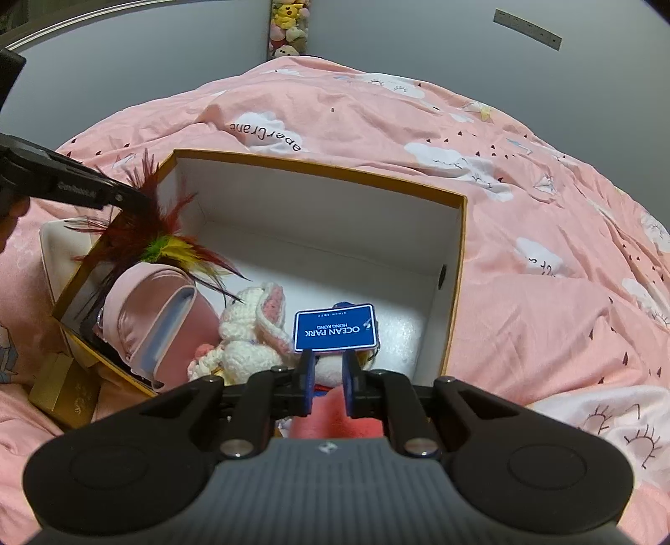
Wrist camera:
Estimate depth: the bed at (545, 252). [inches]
I'd estimate 16.3 in.

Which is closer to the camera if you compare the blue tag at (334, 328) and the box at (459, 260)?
Pretty sure it's the box.

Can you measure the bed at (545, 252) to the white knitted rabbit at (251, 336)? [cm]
Approximately 45.0 cm.

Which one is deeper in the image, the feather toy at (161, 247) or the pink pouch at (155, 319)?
That would be the feather toy.

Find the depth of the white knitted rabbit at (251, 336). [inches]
I'd estimate 8.2 in.

